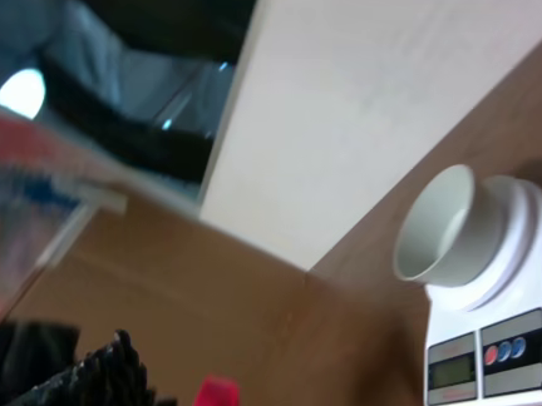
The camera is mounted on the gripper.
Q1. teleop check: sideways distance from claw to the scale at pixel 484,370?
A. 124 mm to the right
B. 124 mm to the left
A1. A

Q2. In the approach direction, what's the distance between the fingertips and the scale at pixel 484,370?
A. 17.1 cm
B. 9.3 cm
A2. A

